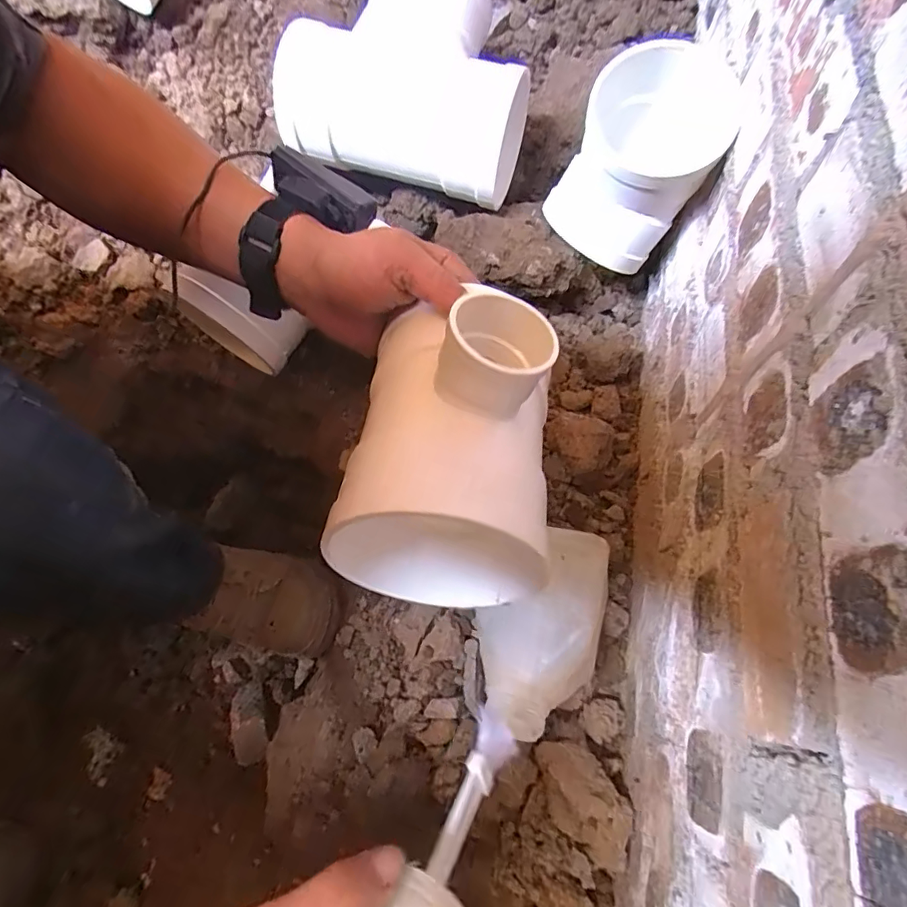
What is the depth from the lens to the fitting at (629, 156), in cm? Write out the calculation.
Edges: (709, 50), (567, 243)
True span across the view ~ 22.1 cm
Span in the image = sqrt((709 - 567)**2 + (243 - 50)**2) = 240 px
Focal length ~ 500 px
Depth = focal length * true span / span in the image = 500 * 22.1 / 240 = 46.0 cm
